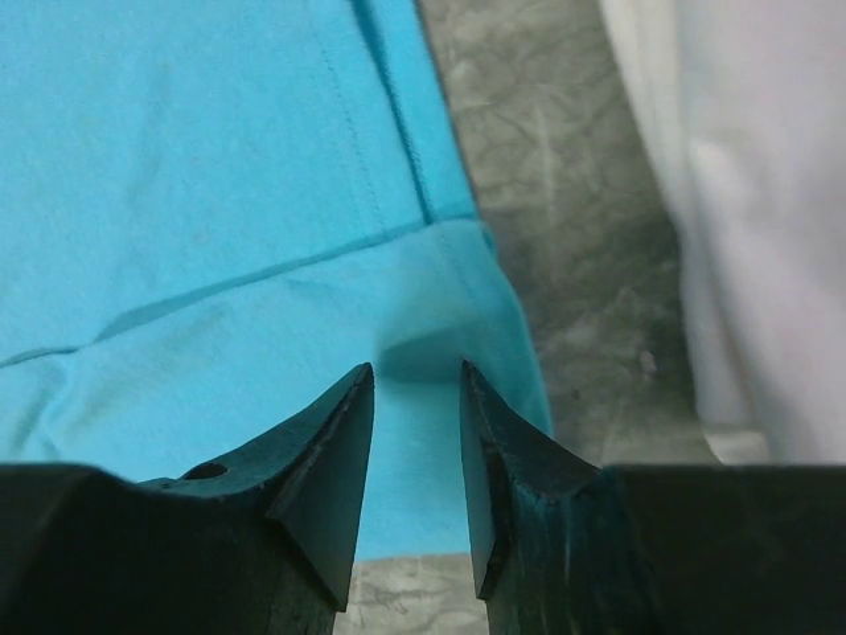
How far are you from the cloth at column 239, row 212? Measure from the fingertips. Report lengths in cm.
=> About 7.0 cm.
